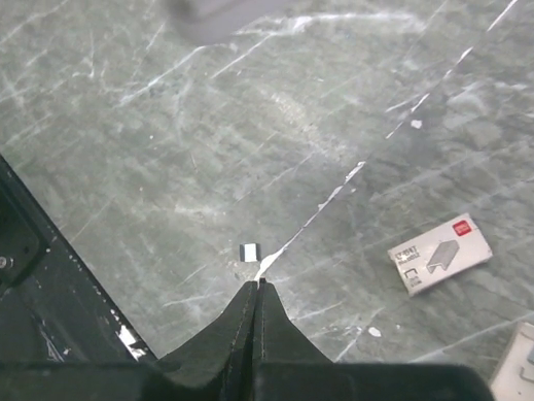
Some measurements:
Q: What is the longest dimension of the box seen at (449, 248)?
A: 5.2cm
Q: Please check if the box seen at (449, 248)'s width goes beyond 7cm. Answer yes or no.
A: No
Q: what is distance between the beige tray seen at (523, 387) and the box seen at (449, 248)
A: 9.2cm
